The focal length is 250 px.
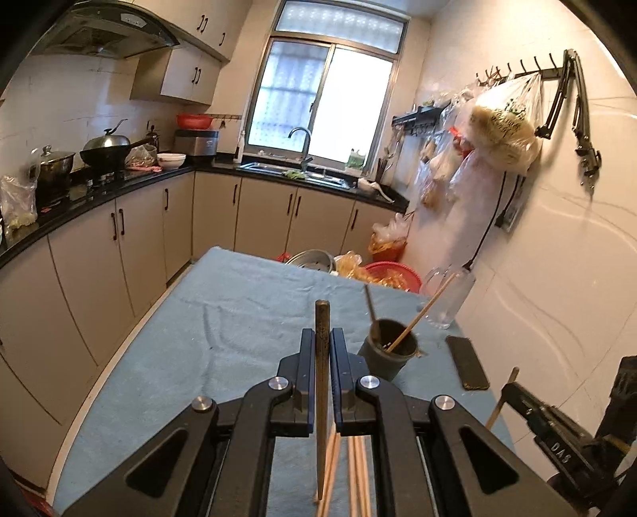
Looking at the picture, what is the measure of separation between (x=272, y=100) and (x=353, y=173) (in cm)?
98.2

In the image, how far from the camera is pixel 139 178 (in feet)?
2.959

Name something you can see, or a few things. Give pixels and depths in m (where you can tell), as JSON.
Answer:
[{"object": "dark-tipped chopstick", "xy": [321, 382]}, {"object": "dark cup", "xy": [392, 354], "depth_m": 0.309}, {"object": "table", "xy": [223, 302], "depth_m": 0.454}]

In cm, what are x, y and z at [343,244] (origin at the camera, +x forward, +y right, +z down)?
(160.5, 16.4, -19.2)

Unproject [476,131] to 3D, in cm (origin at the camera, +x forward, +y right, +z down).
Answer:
(48.4, 43.5, -39.3)

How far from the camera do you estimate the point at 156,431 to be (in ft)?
0.676

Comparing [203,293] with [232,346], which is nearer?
[232,346]

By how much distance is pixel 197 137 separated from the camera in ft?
4.021

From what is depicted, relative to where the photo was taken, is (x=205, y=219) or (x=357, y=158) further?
(x=357, y=158)

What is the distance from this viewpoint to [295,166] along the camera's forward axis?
6.095ft

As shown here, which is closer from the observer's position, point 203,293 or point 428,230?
point 203,293

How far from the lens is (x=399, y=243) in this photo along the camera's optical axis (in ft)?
4.408

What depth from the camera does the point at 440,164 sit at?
0.872 metres

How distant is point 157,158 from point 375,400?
5.177ft

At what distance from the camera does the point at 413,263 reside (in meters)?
1.222

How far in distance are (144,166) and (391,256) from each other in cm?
155.6

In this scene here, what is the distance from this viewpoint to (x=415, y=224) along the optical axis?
4.238ft

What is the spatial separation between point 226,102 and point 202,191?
2.940 ft
